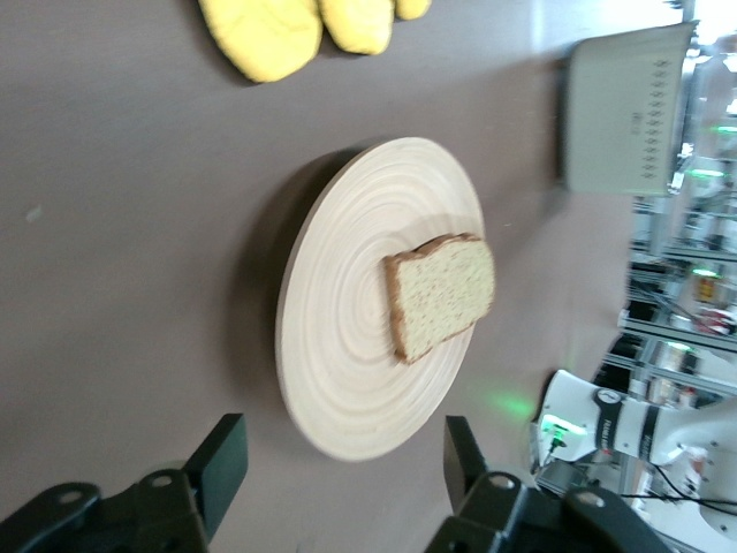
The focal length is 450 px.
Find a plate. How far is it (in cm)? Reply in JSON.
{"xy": [357, 402], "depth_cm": 41.9}
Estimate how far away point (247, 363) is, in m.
0.35
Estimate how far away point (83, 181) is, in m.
0.24
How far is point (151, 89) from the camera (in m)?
0.26
